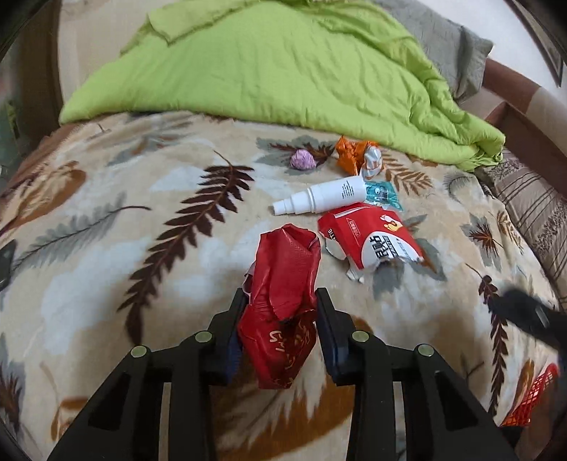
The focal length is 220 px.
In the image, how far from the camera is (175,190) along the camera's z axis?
21.1 cm

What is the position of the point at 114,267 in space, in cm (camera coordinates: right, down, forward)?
(-14.1, 3.0, 14.4)

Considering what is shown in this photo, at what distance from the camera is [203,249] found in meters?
0.180

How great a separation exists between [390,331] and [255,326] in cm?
12.5

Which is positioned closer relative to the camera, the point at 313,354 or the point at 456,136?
the point at 313,354

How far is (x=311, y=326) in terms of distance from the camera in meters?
0.102

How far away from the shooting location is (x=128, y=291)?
0.441ft

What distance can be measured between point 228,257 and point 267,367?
4.34 inches

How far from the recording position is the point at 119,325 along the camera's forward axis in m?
0.115

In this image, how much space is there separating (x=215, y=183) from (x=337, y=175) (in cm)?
16.6

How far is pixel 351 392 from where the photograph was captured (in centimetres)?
11.7

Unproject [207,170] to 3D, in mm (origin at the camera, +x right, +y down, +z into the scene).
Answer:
(-91, -72, 250)

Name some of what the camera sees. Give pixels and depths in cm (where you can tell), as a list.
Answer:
- grey pillow [449, 44]
- torn red-and-white packet [370, 242]: 18.0 cm
- green quilt [284, 65]: 38.2 cm
- crumpled dark red wrapper [284, 296]: 10.3 cm
- leaf-patterned bed blanket [121, 249]: 15.5 cm
- white spray bottle [320, 196]: 21.5 cm

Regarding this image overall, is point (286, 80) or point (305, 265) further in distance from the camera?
point (286, 80)

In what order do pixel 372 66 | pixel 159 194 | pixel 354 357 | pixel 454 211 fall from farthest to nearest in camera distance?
pixel 372 66 → pixel 454 211 → pixel 159 194 → pixel 354 357

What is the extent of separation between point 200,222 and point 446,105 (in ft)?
2.302

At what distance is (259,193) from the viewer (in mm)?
245

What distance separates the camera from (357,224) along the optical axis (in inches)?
7.78
